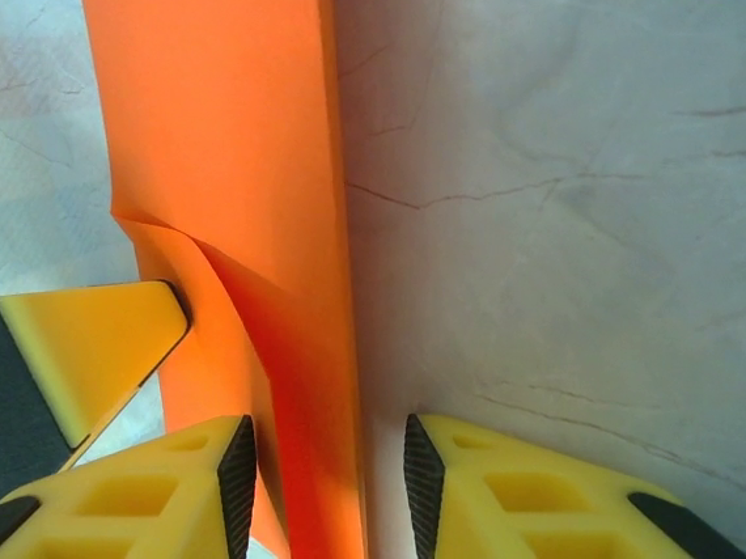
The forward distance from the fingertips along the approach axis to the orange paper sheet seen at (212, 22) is 3.3 centimetres.
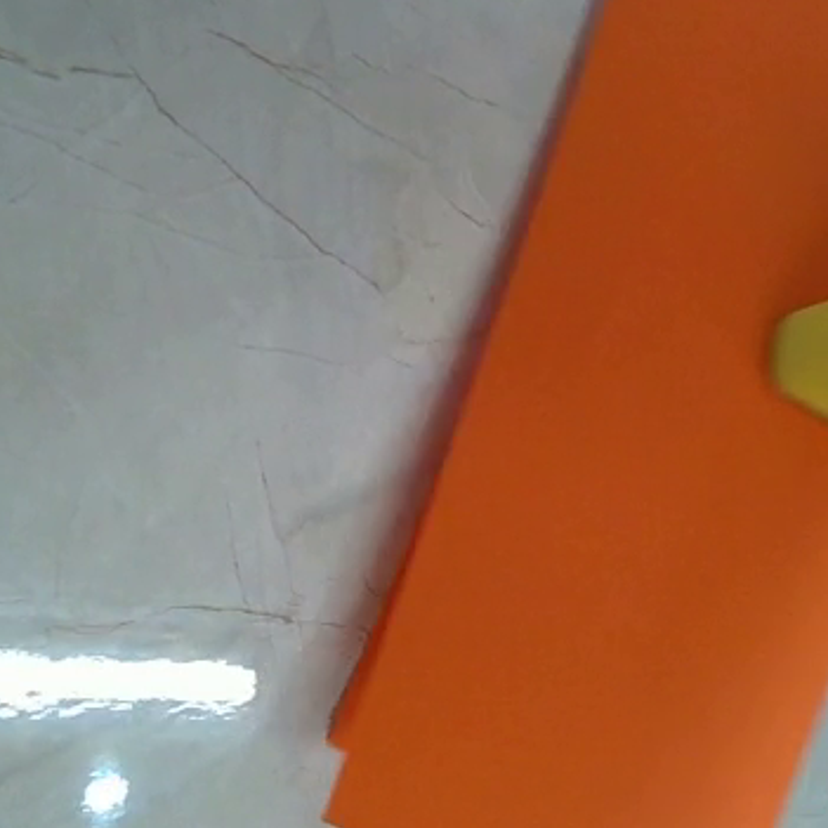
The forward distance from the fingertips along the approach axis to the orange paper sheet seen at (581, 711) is 7.2 centimetres.
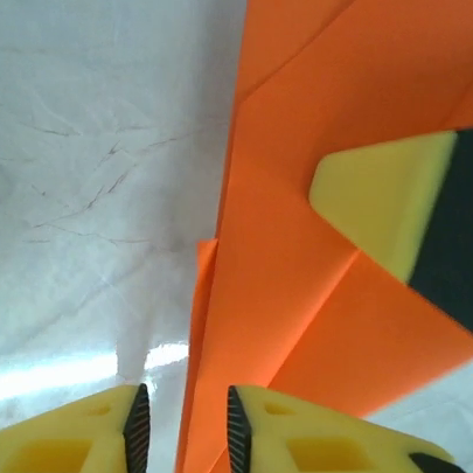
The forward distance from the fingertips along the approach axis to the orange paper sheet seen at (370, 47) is 7.7 centimetres.
